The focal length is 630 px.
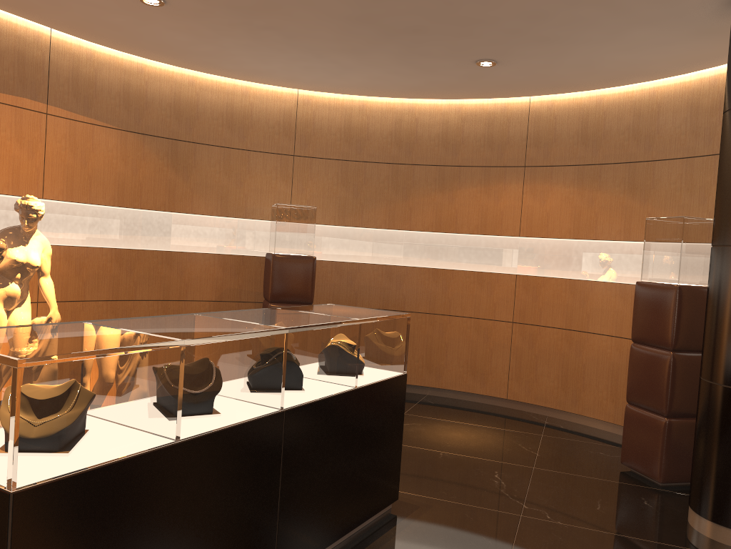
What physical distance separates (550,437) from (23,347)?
4894 mm

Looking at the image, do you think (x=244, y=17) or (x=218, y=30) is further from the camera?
(x=218, y=30)

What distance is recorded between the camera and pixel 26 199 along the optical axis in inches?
186

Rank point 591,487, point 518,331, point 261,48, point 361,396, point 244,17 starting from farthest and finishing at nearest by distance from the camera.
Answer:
point 518,331, point 261,48, point 244,17, point 591,487, point 361,396

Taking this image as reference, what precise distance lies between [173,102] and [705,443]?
18.3 ft

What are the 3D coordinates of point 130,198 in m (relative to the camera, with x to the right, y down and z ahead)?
(-2.33, -0.75, 6.27)

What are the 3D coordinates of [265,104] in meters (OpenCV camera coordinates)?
(-1.10, -1.87, 6.97)

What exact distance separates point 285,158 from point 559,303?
335 cm

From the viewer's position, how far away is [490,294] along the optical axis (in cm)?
691

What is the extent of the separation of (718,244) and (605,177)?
7.97 ft

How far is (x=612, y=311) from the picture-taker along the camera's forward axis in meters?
6.10

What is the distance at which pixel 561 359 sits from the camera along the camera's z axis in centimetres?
648

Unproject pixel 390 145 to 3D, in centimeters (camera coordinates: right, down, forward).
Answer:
(28, -146, 718)

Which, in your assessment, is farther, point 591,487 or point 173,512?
point 591,487

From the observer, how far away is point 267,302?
6409mm

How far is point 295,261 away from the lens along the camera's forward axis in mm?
6300

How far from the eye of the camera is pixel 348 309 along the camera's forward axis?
3921 mm

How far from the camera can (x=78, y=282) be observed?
5946 mm

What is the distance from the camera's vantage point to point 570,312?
21.1ft

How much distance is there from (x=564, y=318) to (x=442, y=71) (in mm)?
2738

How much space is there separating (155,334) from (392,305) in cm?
497

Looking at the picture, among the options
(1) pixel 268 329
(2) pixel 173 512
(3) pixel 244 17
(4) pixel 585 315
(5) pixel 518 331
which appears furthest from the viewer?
(5) pixel 518 331

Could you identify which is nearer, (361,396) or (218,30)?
(361,396)
